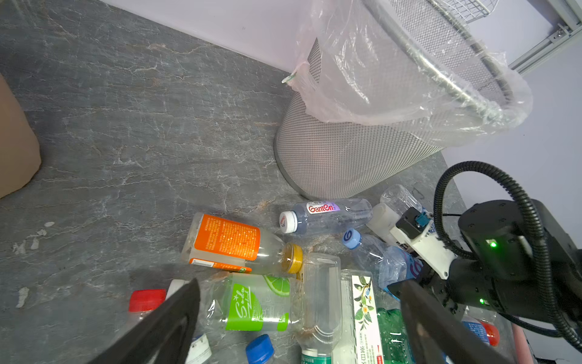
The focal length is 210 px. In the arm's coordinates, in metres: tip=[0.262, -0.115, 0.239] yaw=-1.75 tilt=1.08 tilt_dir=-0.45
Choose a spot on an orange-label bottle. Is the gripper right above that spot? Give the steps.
Orange-label bottle: at (226, 241)
Going straight down, the gripper lands at: (224, 308)
Offset right in the picture ~ -0.010 m
Offset up in the picture ~ 0.065 m
Picture right, in the arm's axes = (cos(yaw), sin(yaw)) = (cos(-1.75), sin(-1.75)) = (-0.178, -0.984)
Picture up, in the arm's axes = (-sin(yaw), cos(yaw)) = (0.984, -0.178)
Move = offset right * picture right + offset up * picture up = -0.010 * (-0.178, -0.984) + 0.065 * (0.984, -0.178) = (0.066, -0.002) m
Target = tip + move = (0.262, -0.115) + (0.066, -0.002) = (0.328, -0.117) m
Length of the move = sqrt(0.066**2 + (-0.002)**2) = 0.066 m
Lined up (within 0.02 m)? 0.066 >= 0.02, so no
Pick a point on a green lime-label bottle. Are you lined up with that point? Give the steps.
Green lime-label bottle: at (249, 307)
Going straight down, the gripper lands at: (224, 308)
Offset right in the picture ~ 0.026 m
Offset up in the picture ~ 0.001 m
Picture right, in the arm's axes = (cos(yaw), sin(yaw)) = (cos(-1.75), sin(-1.75)) = (-0.178, -0.984)
Picture up, in the arm's axes = (-sin(yaw), cos(yaw)) = (0.984, -0.178)
Move = offset right * picture right + offset up * picture up = 0.026 * (-0.178, -0.984) + 0.001 * (0.984, -0.178) = (-0.004, -0.026) m
Target = tip + move = (0.262, -0.115) + (-0.004, -0.026) = (0.258, -0.141) m
Length of the move = sqrt((-0.004)**2 + (-0.026)**2) = 0.026 m
Lined up (within 0.02 m)? 0.026 >= 0.02, so no
